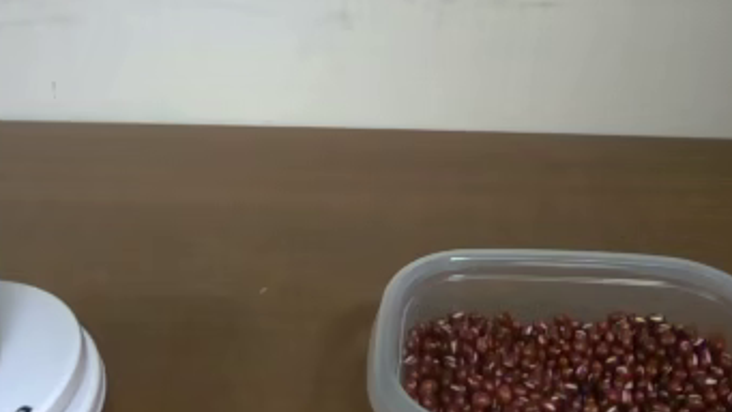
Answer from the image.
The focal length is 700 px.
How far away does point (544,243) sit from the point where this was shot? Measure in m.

about 0.458 m

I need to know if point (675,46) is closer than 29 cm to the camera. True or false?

false

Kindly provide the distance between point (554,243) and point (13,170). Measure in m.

about 0.422 m

